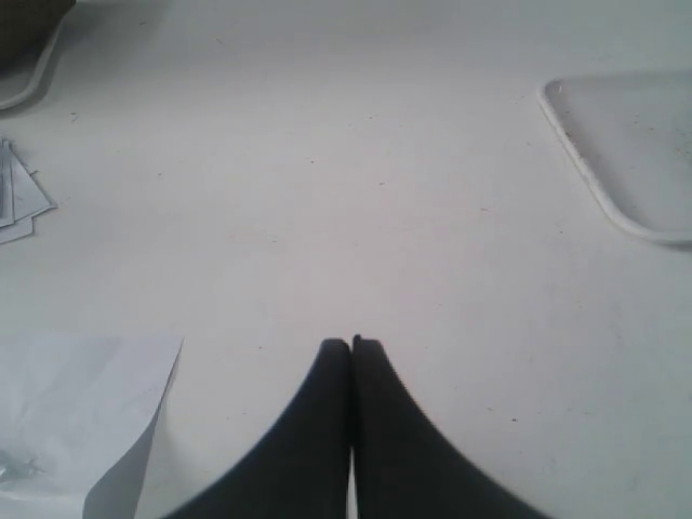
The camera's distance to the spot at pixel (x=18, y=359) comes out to 28.0 centimetres.
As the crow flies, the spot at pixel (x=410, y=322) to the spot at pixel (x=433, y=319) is 1.2 centimetres.
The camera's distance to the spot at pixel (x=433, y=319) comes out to 28.6 centimetres.
